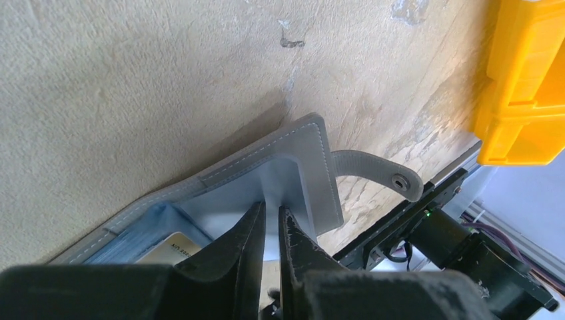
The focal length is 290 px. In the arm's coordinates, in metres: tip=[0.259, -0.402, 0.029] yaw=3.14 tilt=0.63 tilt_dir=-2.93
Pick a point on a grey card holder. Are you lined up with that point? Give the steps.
Grey card holder: at (281, 173)
Where the gripper would land if lowered vertically: (252, 188)
Error right in the image ≈ 0.007 m
Error up in the image ≈ 0.021 m
Image right, in the arm's axes = (cos(yaw), sin(yaw)) = (cos(3.14), sin(3.14)) = (-1.000, 0.002)
Image up, in the arm's axes = (-sin(yaw), cos(yaw)) = (-0.002, -1.000)
Move = error right × image right + error up × image up = 0.007 × (-1.000, 0.002) + 0.021 × (-0.002, -1.000) = (-0.007, -0.021) m
Target = tip + move = (0.259, -0.402) + (-0.007, -0.021) = (0.252, -0.423) m
Distance to move = √((-0.007)² + (-0.021)²) = 0.022 m
Lined up (within 0.02 m)? 0.022 ≥ 0.02, so no
